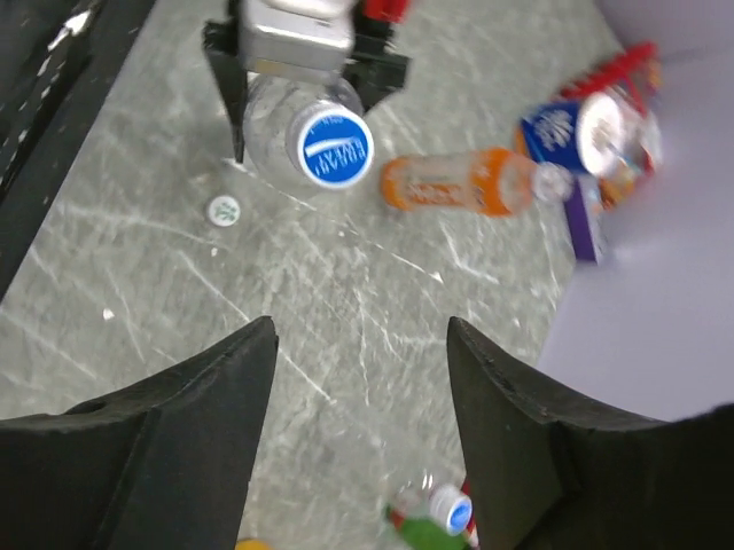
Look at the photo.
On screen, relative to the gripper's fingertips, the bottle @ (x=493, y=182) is higher.
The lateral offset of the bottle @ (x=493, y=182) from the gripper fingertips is 0.106 metres right.
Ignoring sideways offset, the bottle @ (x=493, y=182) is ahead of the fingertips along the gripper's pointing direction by 0.229 metres.
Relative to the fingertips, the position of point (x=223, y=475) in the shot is lower.
